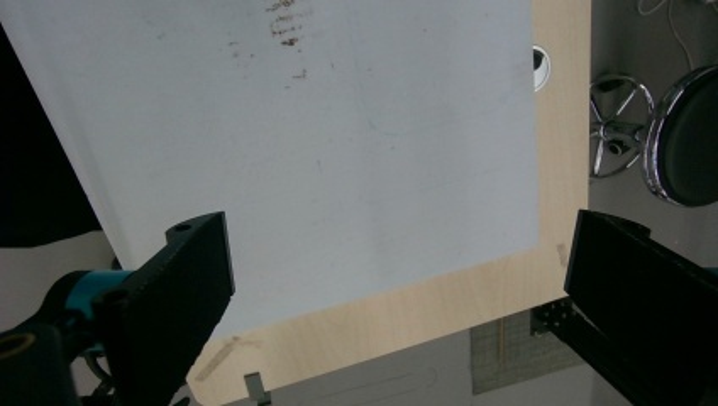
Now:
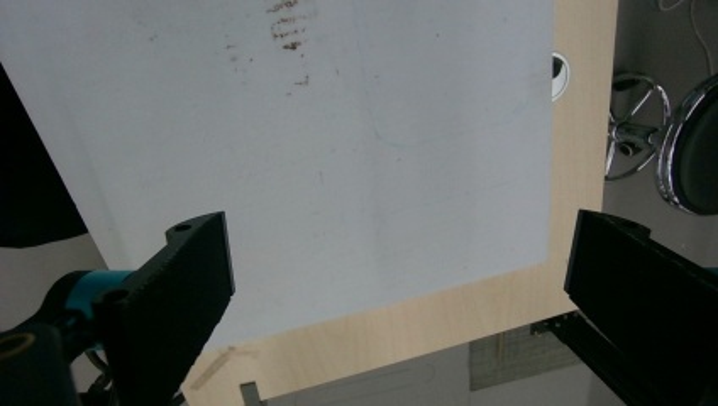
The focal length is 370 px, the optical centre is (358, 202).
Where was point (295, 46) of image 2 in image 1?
[293, 42]
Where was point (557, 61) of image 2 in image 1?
[538, 54]
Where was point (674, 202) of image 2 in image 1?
[662, 195]
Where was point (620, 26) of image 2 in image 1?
[603, 29]
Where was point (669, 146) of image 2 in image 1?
[653, 140]
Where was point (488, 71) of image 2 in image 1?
[473, 63]
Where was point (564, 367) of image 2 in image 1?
[566, 368]
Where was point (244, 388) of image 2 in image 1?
[248, 379]
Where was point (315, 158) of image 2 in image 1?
[313, 147]
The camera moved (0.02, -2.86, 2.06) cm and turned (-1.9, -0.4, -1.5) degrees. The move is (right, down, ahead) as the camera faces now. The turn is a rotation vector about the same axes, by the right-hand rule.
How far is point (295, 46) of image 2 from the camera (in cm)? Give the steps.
Same point in image 1: (293, 42)
Lens distortion: small
With the camera's turn undone = (293, 42) rotated by (1.9, 0.4, 1.5) degrees = (299, 26)
Shift in y = 26 - 46 = -20 px
Pixels from centre = 26 - 202 = -176 px
Depth = (focal length × move down - pixels from centre × move ahead) / shift = (370 × (-2.86) - (-176) × 2.06) / (-20) = (-1058.2 - (-362.56)) / (-20) = -695.64 / (-20) = 34.8 cm
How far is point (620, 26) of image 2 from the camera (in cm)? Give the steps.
Same point in image 1: (603, 29)
Lens distortion: small
With the camera's turn undone = (603, 29) rotated by (1.9, 0.4, 1.5) degrees = (615, 20)
Shift in y = 20 - 26 = -6 px, too small to triangulate
Estimated depth ≈ 120.4 cm
